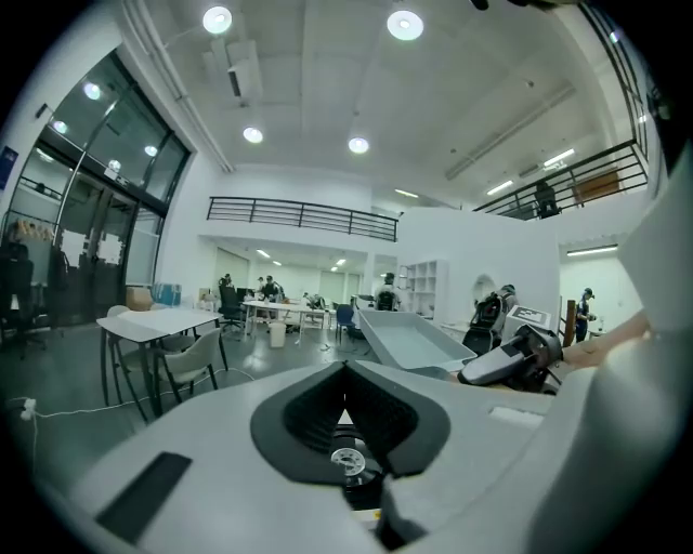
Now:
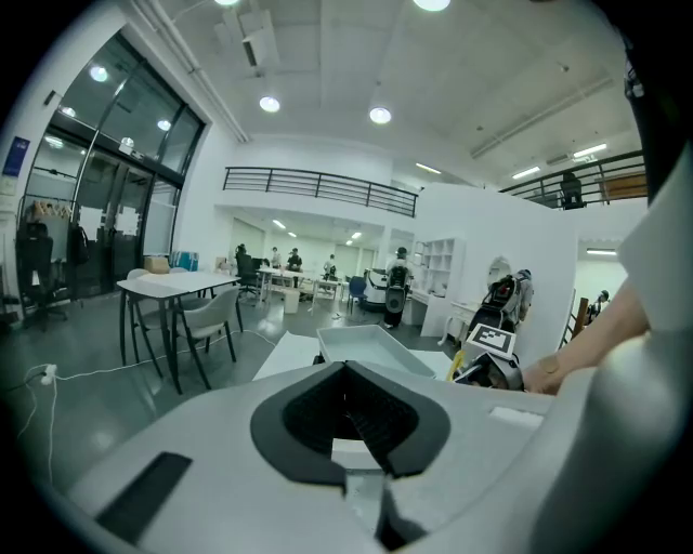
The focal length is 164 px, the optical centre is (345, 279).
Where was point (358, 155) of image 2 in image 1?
[339, 184]
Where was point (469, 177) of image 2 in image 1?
[446, 199]
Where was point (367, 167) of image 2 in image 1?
[348, 195]
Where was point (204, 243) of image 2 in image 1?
[187, 275]
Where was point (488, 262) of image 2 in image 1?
[472, 280]
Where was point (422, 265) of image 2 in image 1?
[408, 288]
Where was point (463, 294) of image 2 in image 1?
[451, 315]
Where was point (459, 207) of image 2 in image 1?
[439, 229]
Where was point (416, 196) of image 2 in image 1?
[396, 221]
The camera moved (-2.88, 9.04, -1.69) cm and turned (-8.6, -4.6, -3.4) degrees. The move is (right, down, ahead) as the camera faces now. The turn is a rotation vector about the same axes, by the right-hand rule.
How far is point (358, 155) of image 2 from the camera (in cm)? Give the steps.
Match in image 1: (339, 184)
Lens distortion: too large to triangulate
Depth by eye ≈ 441.0 cm
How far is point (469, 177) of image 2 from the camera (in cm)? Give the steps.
Match in image 1: (446, 199)
Lens distortion: too large to triangulate
Depth by eye ≈ 451.5 cm
